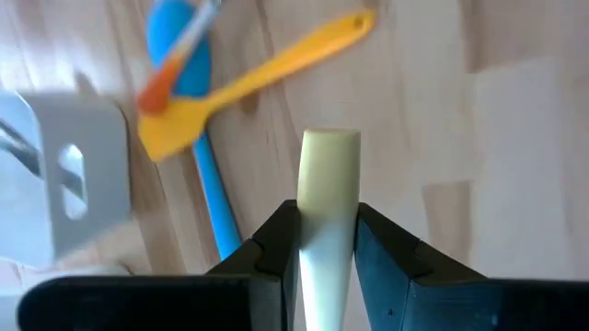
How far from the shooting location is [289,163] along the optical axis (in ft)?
0.79

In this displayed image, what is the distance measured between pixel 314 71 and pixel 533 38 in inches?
5.36

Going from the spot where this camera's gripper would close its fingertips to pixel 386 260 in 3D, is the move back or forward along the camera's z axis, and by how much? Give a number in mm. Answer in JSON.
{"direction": "back", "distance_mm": 39}

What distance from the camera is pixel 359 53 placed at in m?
0.21

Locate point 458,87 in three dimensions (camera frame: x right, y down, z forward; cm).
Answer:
(10.6, -5.3, 19.4)

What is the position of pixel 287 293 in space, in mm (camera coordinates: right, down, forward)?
(-2, 31, 74)

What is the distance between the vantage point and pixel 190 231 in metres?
0.28

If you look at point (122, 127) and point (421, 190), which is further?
point (122, 127)

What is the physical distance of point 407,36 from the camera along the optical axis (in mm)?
197

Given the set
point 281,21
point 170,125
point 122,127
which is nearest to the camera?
point 281,21

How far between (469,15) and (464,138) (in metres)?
0.08

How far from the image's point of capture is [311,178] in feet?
0.32

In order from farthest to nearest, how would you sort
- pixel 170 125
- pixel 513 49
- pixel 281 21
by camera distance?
pixel 170 125 → pixel 281 21 → pixel 513 49

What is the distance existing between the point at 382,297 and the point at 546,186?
0.18 m

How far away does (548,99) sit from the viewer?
0.18 metres

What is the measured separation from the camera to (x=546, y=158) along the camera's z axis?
0.19 meters

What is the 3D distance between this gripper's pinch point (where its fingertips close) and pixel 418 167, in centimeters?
12.8

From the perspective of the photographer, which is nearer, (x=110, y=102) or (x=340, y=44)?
(x=340, y=44)

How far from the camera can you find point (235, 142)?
251 millimetres

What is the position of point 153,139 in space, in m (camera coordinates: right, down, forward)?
(-0.120, -0.024, 0.249)

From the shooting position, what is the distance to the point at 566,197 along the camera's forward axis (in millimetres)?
187

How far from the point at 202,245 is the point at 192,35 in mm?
185

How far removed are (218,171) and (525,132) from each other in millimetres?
227

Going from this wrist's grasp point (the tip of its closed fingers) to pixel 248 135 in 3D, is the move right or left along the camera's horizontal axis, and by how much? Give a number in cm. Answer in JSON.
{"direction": "left", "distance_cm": 4.9}

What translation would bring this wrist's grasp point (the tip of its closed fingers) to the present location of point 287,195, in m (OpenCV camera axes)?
(-0.017, 0.003, 0.137)

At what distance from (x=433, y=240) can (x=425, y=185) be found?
0.138 ft

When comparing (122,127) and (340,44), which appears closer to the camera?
(340,44)
